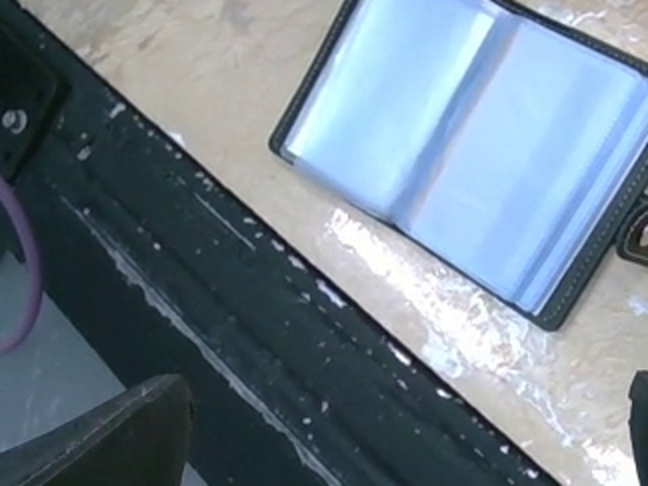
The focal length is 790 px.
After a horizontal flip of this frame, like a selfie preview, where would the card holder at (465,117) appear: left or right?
left
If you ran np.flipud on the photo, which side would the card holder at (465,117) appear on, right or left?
right
